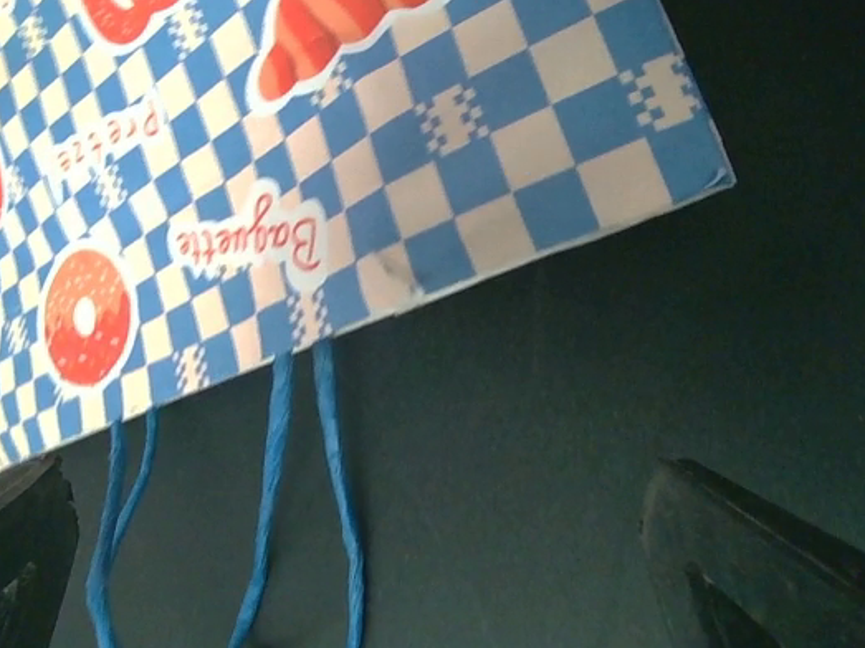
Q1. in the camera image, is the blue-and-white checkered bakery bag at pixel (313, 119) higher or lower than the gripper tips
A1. Higher

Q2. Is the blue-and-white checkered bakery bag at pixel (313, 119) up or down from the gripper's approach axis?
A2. Up

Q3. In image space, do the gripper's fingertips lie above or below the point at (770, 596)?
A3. Above

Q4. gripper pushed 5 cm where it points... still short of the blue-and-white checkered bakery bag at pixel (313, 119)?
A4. Yes

